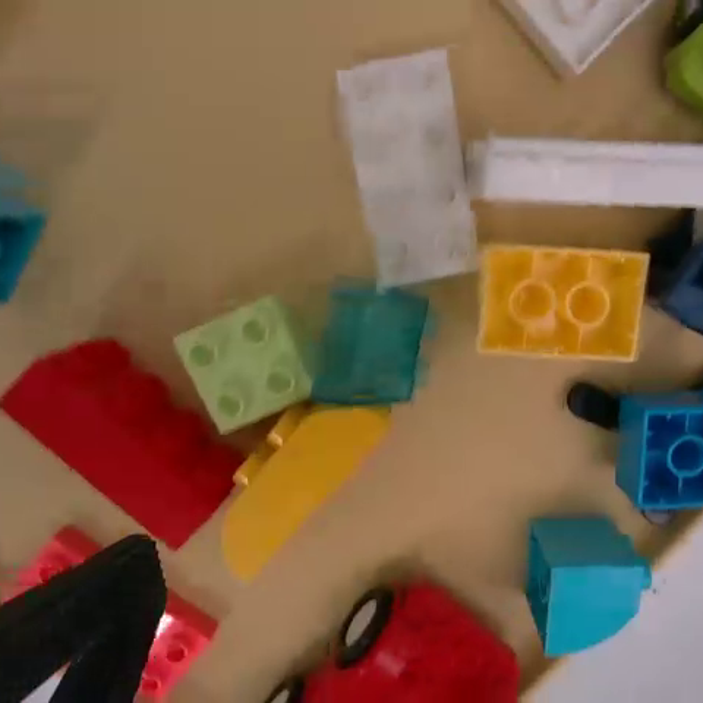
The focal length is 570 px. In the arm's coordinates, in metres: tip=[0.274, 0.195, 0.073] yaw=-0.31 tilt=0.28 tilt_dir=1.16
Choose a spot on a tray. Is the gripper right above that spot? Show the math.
Tray: pixel (467, 456)
Where the gripper would land: (429, 404)
Offset right in the picture ~ 0.014 m
Offset up in the picture ~ -0.020 m
Picture right, in the arm's axes = (cos(yaw), sin(yaw)) = (cos(-0.31), sin(-0.31)) = (0.952, -0.305)
Picture up, in the arm's axes = (-sin(yaw), cos(yaw)) = (0.305, 0.952)
Move = offset right * picture right + offset up * picture up = 0.014 * (0.952, -0.305) + (-0.020) * (0.305, 0.952) = (0.007, -0.023) m
Goal = tip + move = (0.274, 0.195) + (0.007, -0.023) = (0.281, 0.172) m
Distance to move = sqrt(0.007**2 + (-0.023)**2) = 0.024 m
Lined up (within 0.02 m)? 0.024 >= 0.02, so no
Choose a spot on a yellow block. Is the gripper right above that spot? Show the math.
Yellow block: pixel (563, 303)
Where the gripper would land: (429, 404)
Offset right in the picture ~ 0.039 m
Offset up in the picture ~ 0.037 m
Picture right, in the arm's axes = (cos(yaw), sin(yaw)) = (cos(-0.31), sin(-0.31)) = (0.952, -0.305)
Picture up, in the arm's axes = (-sin(yaw), cos(yaw)) = (0.305, 0.952)
Move = offset right * picture right + offset up * picture up = 0.039 * (0.952, -0.305) + 0.037 * (0.305, 0.952) = (0.048, 0.023) m
Goal = tip + move = (0.274, 0.195) + (0.048, 0.023) = (0.322, 0.218) m
Distance to move = sqrt(0.048**2 + 0.023**2) = 0.053 m
Lined up (within 0.02 m)? 0.053 >= 0.02, so no
